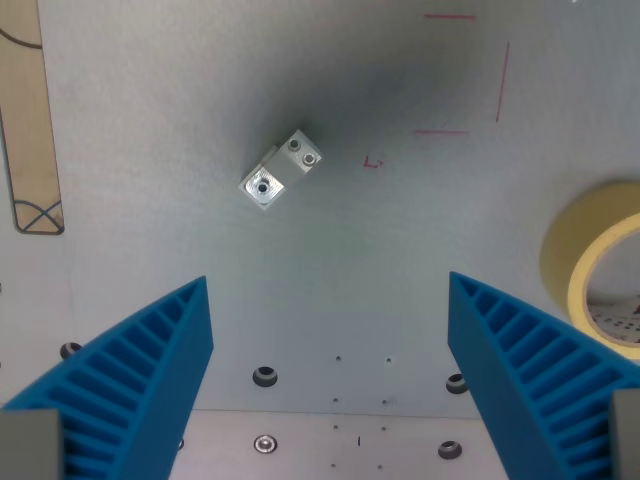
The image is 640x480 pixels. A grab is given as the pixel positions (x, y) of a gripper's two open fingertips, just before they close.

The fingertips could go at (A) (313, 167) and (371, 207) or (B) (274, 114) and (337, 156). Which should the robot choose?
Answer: B

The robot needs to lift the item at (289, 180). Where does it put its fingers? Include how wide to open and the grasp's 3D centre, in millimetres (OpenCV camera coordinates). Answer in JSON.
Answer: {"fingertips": [[253, 138], [307, 188]], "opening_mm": 45, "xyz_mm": [-24, -55, 369]}

